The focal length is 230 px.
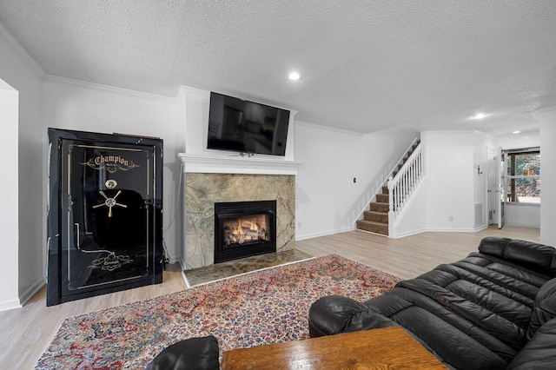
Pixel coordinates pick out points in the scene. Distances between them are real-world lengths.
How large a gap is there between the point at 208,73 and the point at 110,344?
2651 millimetres

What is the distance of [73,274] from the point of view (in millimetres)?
2260

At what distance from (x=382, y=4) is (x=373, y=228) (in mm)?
4378

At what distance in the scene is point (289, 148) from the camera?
154 inches

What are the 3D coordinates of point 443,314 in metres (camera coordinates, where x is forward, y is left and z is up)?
(1.28, -0.94, -0.74)

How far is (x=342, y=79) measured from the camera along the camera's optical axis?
2.75 m

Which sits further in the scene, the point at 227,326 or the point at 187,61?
the point at 187,61

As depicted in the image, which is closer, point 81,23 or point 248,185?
point 81,23

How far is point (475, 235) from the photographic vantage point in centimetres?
493

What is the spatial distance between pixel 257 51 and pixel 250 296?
95.4 inches

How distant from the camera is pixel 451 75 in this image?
105 inches

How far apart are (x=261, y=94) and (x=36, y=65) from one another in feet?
8.06

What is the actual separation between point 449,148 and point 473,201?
1.37m

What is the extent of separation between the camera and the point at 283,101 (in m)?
3.44

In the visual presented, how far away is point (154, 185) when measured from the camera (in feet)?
8.54

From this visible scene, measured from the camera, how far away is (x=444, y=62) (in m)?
2.38

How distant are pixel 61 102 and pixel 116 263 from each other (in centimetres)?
207

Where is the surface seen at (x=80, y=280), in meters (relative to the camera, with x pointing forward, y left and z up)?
(2.29, 2.00, -0.97)

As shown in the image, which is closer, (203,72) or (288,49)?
(288,49)

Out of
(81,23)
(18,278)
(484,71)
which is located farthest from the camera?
(484,71)

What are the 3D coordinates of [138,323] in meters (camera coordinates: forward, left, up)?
(1.87, 1.15, -1.15)

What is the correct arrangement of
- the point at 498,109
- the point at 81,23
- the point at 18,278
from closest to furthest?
the point at 81,23
the point at 18,278
the point at 498,109

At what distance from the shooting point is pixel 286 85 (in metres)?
2.91
